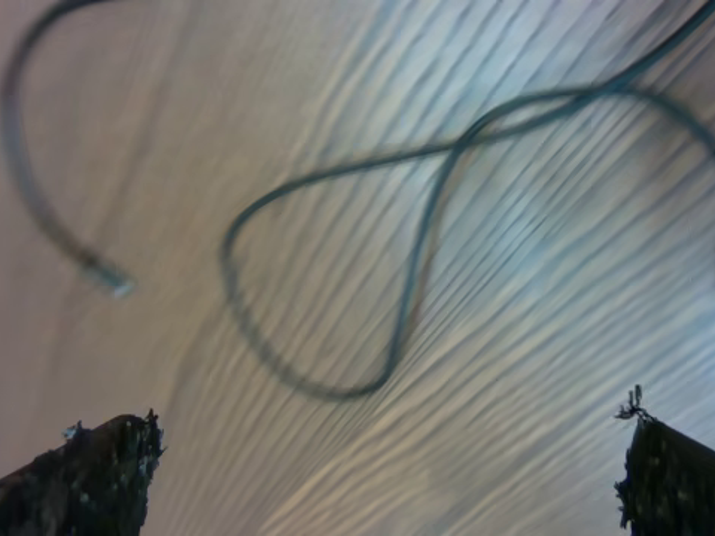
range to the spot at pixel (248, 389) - 32.2 centimetres.
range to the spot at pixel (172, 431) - 37.3 centimetres.
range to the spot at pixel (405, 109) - 21.5 centimetres.
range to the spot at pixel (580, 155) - 19.1 centimetres.
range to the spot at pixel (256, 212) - 26.9 centimetres.
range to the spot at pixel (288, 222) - 26.3 centimetres.
